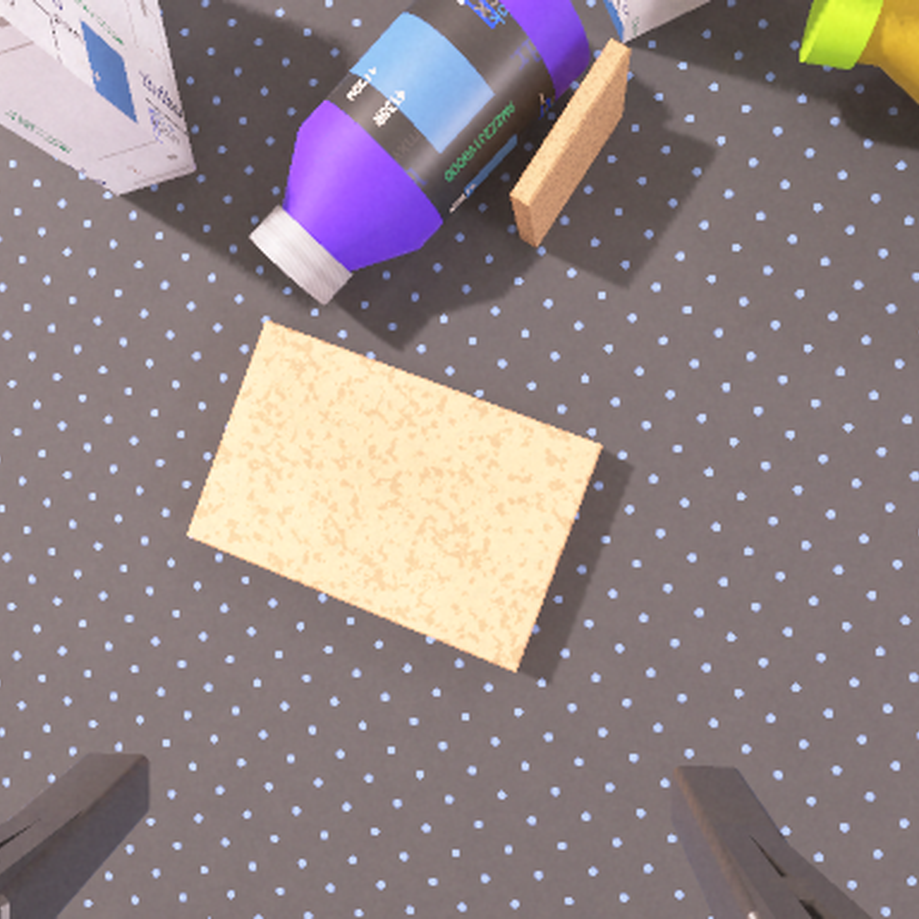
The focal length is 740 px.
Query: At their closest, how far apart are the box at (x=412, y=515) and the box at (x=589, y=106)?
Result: about 55 mm
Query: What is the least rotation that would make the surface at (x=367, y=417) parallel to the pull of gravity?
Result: about 90 degrees
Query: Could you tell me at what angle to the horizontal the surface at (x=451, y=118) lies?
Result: about 37 degrees
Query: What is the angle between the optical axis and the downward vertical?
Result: about 9 degrees
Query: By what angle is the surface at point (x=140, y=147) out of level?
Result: about 90 degrees
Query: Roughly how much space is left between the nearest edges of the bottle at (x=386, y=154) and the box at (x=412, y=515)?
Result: about 12 mm
